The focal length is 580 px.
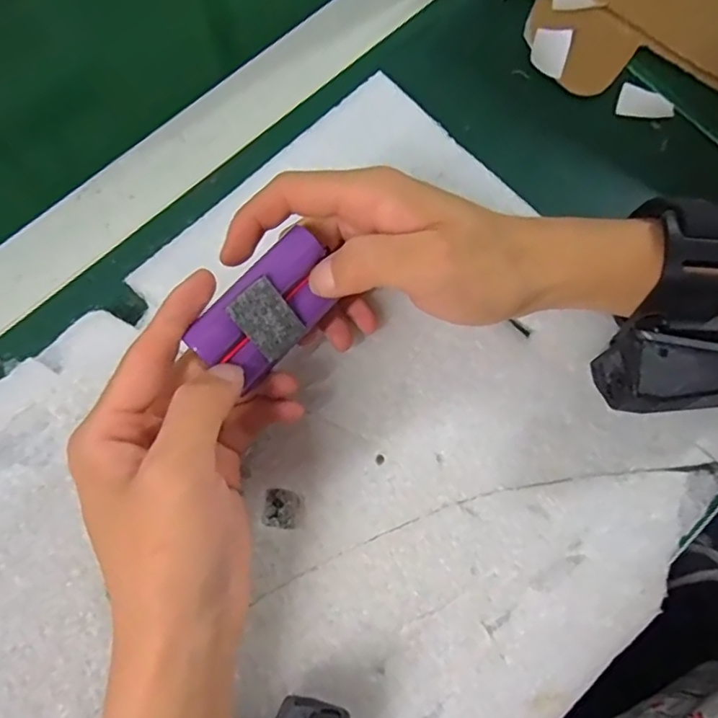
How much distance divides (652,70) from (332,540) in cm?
31.3

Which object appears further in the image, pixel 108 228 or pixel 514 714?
pixel 108 228

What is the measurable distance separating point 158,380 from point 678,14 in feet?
1.073

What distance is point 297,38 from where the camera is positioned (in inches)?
12.60

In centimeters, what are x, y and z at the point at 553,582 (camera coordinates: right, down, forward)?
(8.5, 9.8, 25.3)

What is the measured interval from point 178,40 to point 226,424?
73.2 centimetres

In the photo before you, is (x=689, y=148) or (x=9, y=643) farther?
(x=689, y=148)

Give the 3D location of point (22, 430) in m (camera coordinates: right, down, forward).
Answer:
(-0.159, 0.034, 0.272)

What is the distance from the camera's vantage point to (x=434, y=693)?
24.2 centimetres

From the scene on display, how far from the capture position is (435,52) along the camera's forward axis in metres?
0.327

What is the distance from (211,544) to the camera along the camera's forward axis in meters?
0.188

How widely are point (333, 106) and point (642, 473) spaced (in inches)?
9.54

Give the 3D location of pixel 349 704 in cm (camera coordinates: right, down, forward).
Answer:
(-0.4, 14.4, 24.1)

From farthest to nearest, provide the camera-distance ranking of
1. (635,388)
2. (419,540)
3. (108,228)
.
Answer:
(108,228), (419,540), (635,388)

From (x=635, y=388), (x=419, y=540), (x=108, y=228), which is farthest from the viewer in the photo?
(x=108, y=228)

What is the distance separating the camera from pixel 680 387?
0.237 m

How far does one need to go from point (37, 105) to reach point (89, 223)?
0.636 m

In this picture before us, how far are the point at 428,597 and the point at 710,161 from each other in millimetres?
279

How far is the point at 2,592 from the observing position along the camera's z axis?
0.251 meters

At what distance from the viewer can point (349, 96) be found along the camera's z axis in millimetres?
311

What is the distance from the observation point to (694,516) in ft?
0.866

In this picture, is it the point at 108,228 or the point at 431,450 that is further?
the point at 108,228

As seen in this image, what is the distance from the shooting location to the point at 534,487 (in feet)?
0.866
